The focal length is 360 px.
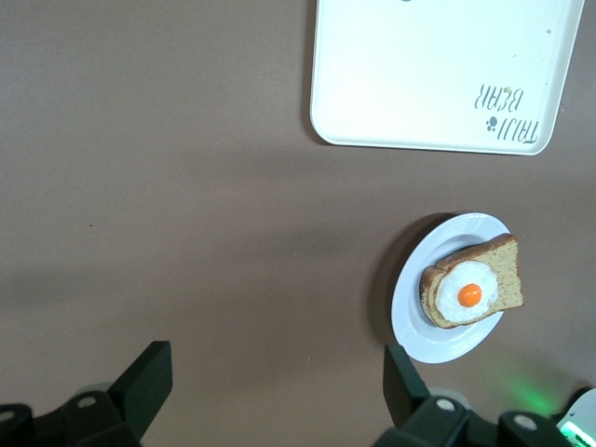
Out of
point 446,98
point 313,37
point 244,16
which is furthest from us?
point 446,98

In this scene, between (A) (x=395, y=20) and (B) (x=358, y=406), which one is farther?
(B) (x=358, y=406)

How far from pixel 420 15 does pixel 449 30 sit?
4.4 cm

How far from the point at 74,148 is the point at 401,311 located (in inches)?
15.72

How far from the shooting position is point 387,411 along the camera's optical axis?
54.9 cm

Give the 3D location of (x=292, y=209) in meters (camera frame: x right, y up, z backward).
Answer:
(-0.009, 0.020, -0.401)

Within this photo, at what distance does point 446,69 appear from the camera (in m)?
0.428

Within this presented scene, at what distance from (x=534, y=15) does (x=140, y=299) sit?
581 millimetres

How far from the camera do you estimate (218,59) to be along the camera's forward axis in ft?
1.092

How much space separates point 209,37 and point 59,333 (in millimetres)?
311

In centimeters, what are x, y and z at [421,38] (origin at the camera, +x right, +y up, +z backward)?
(13.6, 21.4, -40.5)

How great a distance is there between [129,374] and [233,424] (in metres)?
0.380

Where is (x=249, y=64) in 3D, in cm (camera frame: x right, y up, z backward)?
(-5.0, 15.6, -34.4)

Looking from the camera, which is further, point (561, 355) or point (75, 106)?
point (561, 355)

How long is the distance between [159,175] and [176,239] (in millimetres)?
65

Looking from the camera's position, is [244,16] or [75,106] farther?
[244,16]

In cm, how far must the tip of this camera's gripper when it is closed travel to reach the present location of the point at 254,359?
29.0

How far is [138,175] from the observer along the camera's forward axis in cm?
33.2

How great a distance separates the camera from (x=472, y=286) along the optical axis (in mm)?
481

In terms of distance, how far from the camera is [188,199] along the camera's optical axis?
0.355 metres

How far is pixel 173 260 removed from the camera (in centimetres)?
36.5

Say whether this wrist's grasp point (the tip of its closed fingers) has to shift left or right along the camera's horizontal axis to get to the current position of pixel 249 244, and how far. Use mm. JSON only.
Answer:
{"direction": "left", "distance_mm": 46}

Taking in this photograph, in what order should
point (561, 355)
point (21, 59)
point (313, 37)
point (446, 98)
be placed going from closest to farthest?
point (21, 59) < point (313, 37) < point (446, 98) < point (561, 355)

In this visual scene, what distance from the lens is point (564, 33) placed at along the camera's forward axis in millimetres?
484

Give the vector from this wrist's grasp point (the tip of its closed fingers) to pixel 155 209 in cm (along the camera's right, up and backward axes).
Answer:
(-13.0, 8.0, -18.1)

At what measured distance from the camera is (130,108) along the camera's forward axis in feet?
1.036

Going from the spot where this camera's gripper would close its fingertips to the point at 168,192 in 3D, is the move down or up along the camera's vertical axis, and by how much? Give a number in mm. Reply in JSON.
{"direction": "up", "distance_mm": 96}
